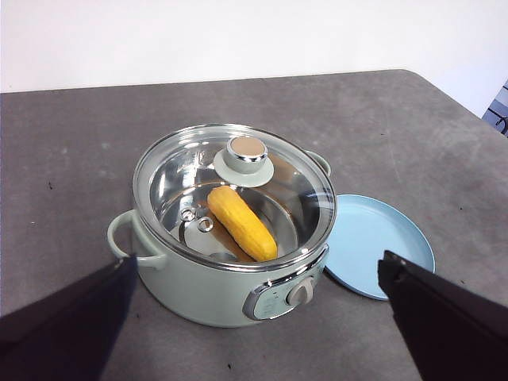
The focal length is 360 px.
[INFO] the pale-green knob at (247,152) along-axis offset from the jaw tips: 261 mm
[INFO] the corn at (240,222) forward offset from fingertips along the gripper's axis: 305 mm
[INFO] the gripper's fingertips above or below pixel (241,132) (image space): below
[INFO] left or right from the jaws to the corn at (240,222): left
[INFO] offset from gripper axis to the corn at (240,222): left 25 mm, down 129 mm
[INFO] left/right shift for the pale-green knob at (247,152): left 14 mm
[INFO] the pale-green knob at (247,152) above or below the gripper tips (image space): above
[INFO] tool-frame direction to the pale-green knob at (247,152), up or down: down
